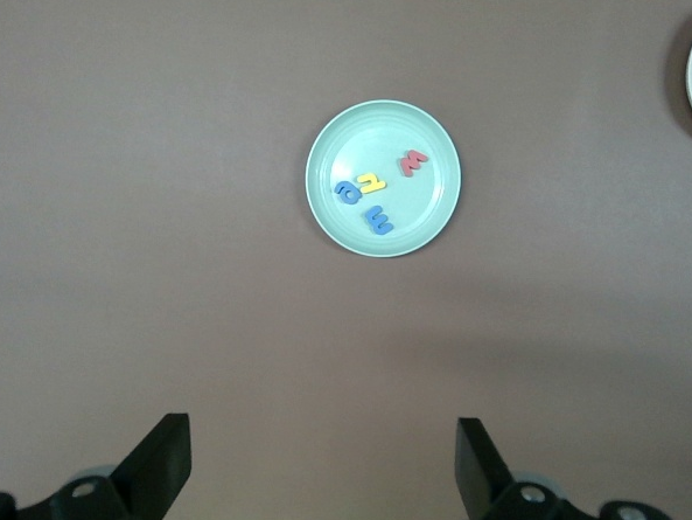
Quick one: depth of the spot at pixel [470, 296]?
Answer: 62.2 cm
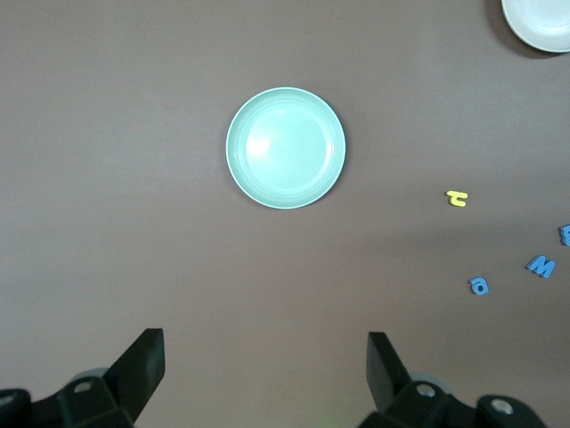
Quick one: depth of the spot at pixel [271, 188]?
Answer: 60.3 cm
